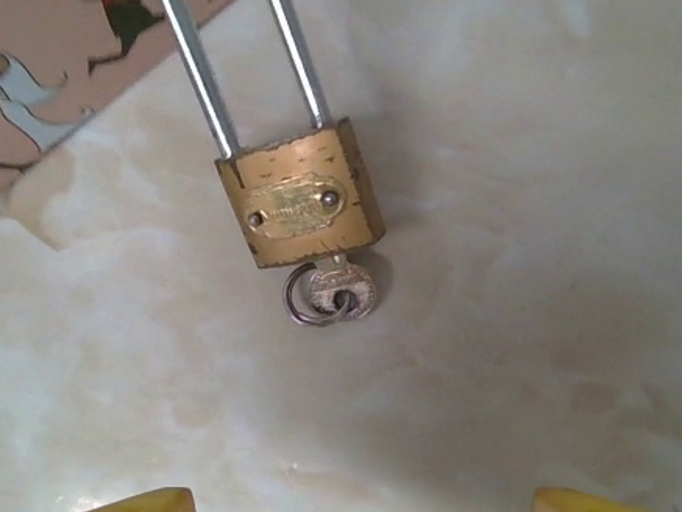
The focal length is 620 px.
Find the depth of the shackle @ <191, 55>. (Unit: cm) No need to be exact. It's 11 cm away.
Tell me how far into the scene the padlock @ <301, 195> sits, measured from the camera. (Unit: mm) 124 mm.
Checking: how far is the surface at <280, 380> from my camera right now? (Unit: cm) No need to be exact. Around 14 cm.
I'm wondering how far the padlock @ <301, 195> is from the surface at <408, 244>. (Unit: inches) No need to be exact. They're about 1 in apart.
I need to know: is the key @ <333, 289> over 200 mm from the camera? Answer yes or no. No
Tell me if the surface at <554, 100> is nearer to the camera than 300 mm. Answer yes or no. Yes
